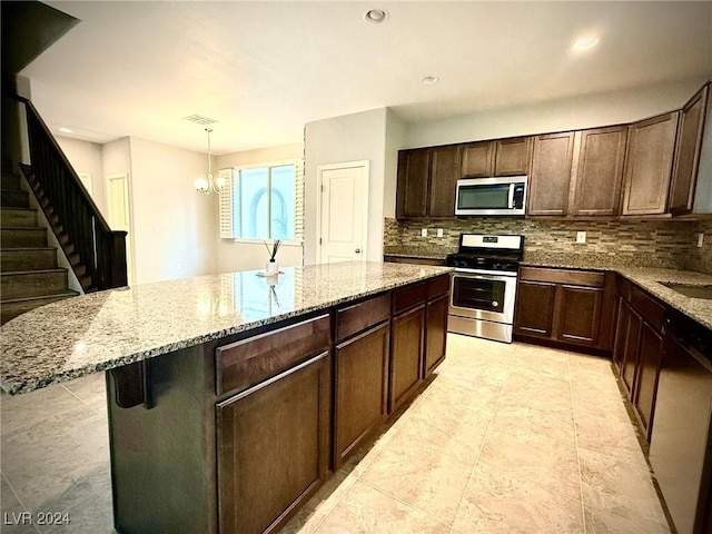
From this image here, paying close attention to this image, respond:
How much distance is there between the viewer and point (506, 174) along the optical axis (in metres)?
3.67

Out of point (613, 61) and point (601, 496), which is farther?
point (613, 61)

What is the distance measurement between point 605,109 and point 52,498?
201 inches

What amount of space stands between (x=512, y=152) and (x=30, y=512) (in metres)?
4.51

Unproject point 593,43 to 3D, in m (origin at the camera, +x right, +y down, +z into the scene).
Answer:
(1.80, -1.69, 2.47)

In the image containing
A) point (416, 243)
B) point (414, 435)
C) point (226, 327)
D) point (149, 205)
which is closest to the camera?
point (226, 327)

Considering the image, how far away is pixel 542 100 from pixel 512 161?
71 centimetres

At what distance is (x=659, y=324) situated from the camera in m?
1.74

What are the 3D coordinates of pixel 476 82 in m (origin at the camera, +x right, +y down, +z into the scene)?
(1.17, -1.78, 3.16)

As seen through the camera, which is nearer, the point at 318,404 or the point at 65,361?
the point at 65,361

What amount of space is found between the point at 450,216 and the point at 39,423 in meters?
4.04

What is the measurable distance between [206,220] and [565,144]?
6.17 metres

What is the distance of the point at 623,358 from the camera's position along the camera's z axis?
252 cm

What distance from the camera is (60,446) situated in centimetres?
181

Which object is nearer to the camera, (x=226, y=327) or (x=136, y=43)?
(x=226, y=327)

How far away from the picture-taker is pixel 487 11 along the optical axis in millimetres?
2129

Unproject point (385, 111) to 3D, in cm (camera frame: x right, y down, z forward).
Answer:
(35, -184, 387)

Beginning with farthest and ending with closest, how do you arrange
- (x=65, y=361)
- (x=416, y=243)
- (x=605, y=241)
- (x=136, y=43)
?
(x=416, y=243) → (x=605, y=241) → (x=136, y=43) → (x=65, y=361)

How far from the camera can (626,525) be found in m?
1.37

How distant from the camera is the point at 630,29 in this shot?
2.28m

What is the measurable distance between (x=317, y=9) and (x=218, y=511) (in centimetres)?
271

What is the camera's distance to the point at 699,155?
226 cm

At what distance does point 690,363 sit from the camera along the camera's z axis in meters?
1.30
